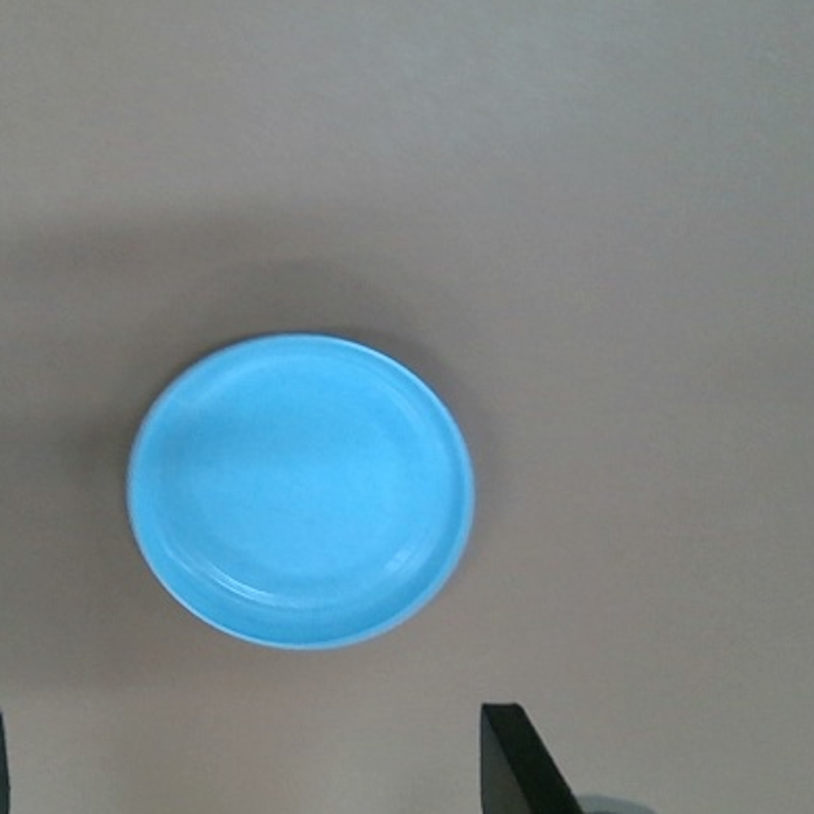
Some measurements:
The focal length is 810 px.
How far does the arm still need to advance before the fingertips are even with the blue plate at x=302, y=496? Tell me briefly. The blue plate at x=302, y=496: 12.7 inches.
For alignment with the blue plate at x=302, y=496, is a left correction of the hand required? No.
